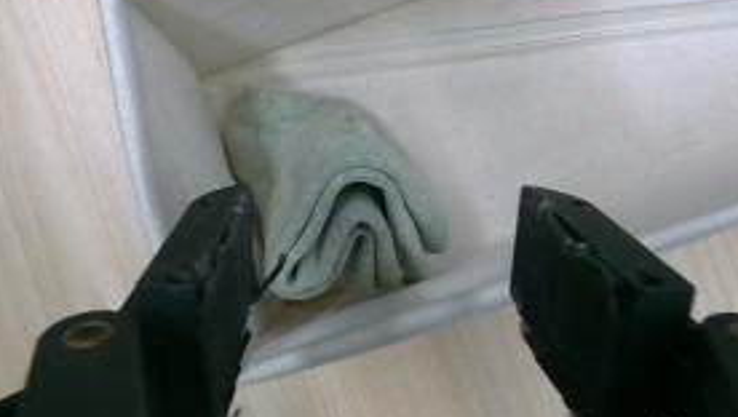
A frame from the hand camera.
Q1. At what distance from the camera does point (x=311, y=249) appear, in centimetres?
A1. 12.4 cm

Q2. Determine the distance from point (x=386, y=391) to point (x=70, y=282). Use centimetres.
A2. 13.2 cm

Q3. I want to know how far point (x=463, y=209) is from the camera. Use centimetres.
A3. 22.7 cm

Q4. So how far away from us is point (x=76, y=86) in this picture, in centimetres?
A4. 22.4 cm

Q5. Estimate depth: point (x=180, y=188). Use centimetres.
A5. 13.6 cm

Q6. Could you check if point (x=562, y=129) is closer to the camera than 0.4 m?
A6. yep

